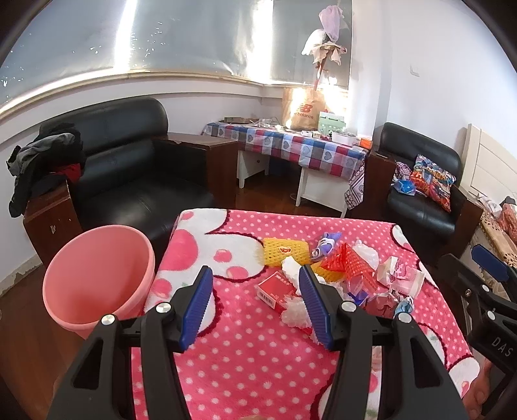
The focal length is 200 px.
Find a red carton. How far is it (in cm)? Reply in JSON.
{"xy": [274, 290], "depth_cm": 24.8}
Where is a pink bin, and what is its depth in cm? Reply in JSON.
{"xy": [97, 277], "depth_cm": 30.6}
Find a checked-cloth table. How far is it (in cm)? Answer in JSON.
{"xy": [290, 145], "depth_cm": 127.3}
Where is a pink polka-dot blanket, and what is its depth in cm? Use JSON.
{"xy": [252, 361], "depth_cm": 18.4}
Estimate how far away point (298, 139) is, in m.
1.22
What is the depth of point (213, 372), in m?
0.17
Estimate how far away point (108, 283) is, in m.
0.33
